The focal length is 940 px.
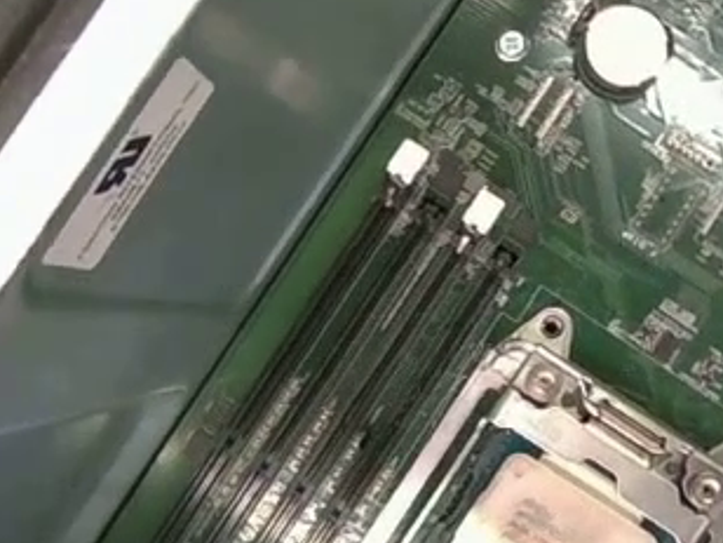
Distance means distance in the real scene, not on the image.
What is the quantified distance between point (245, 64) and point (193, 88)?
13mm

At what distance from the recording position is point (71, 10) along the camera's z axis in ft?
0.271

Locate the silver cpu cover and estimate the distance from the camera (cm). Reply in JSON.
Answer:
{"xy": [696, 506], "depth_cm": 21.2}

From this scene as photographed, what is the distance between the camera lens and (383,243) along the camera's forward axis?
0.741 feet

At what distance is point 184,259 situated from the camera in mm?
166

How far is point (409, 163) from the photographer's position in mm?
212

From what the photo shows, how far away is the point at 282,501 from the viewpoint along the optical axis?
224mm

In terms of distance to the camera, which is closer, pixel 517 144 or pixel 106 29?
pixel 106 29

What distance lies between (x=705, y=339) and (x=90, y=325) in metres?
0.146

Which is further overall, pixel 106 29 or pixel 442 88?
pixel 442 88

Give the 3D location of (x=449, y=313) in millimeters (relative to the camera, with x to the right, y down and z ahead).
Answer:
(22, 10, 225)

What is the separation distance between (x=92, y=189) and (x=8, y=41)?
0.035m

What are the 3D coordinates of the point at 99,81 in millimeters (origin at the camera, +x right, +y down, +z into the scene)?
(-22, -16, 82)

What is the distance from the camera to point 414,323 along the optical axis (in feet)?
0.733

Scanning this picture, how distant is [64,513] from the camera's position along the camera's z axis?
0.212 meters

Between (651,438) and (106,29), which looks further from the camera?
(651,438)

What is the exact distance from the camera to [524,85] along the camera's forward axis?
227 mm
